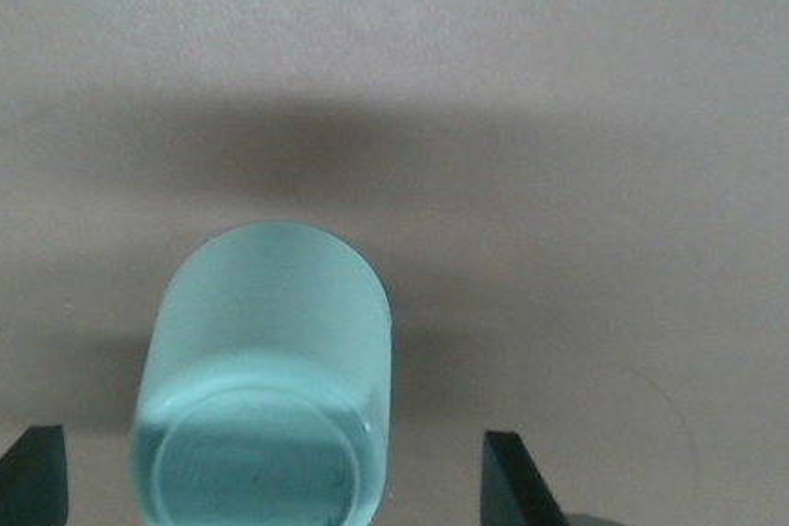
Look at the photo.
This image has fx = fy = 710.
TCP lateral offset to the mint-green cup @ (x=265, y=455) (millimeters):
left 3
